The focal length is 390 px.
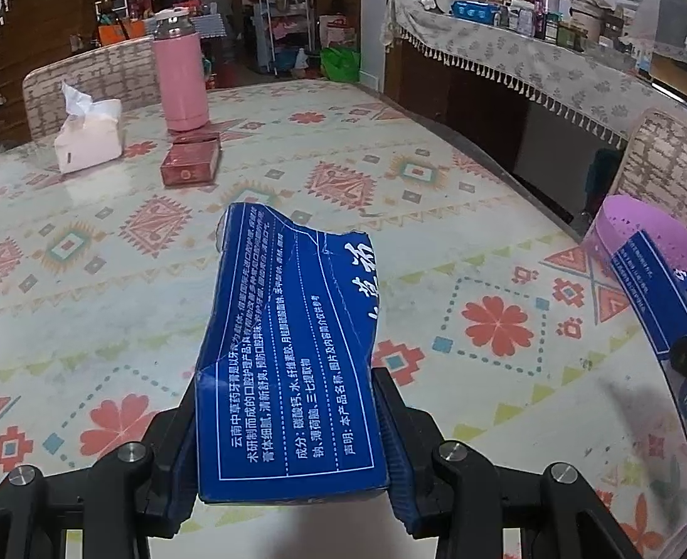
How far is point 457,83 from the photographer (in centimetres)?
136.8

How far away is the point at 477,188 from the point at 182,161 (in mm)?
320

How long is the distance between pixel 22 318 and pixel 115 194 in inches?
7.40

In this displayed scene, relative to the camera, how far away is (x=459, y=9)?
3.779 ft

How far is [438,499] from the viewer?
0.224 ft

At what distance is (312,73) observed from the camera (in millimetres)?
3053

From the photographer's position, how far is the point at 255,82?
3.321 metres

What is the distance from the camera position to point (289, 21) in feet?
10.746

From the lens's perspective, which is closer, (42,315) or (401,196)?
(42,315)

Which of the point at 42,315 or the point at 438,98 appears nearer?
the point at 42,315

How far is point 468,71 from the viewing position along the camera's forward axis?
1.235 metres

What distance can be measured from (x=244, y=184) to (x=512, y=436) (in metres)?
0.329

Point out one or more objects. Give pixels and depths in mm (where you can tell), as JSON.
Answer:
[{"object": "pink flask", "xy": [179, 72], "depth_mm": 437}, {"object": "red box", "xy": [191, 164], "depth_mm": 366}, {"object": "white tissue pack", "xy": [88, 135], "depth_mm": 392}, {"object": "torn blue toothpaste box", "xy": [288, 355], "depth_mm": 101}, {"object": "patterned table", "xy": [44, 299], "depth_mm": 245}, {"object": "basket", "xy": [672, 249]}]

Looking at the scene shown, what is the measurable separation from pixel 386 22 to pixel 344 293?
74.25 inches

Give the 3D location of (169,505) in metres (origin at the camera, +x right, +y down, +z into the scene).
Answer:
(-0.033, 0.045, 0.061)

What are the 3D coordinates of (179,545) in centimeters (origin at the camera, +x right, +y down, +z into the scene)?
(-7.2, 12.6, 13.7)

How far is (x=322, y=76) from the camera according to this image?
2888 millimetres

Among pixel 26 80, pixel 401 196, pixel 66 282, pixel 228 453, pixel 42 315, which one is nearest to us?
pixel 228 453
